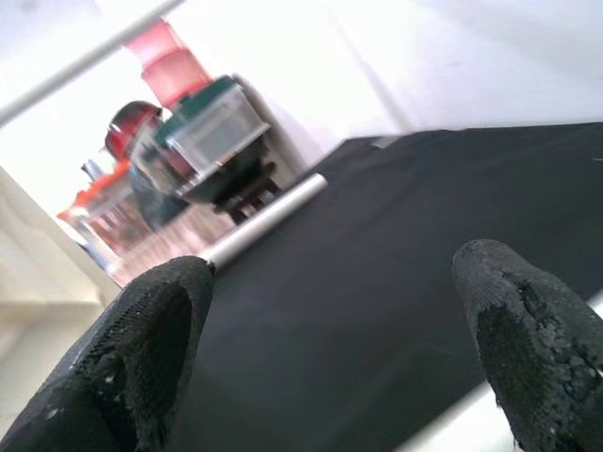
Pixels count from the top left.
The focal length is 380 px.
### Depth of the spot at pixel x=545, y=426 from the viewer? [cm]
approx. 6.5 cm

### I want to know how far the spot at pixel x=341, y=163 is from the camera. [cm]
approx. 78.6 cm

### Estimate the distance that separates the spot at pixel x=99, y=339 and the spot at pixel x=341, y=163. [cm]
approx. 74.6 cm

### between the spot at pixel x=214, y=172 and the spot at pixel x=105, y=333 which is further from camera
the spot at pixel x=214, y=172

### how far away is the spot at pixel x=122, y=367 from the camera in this shot
[cm]
approx. 6.1 cm

### Can you tell if the spot at pixel x=191, y=125 is more than 50 cm away from the camera?
yes

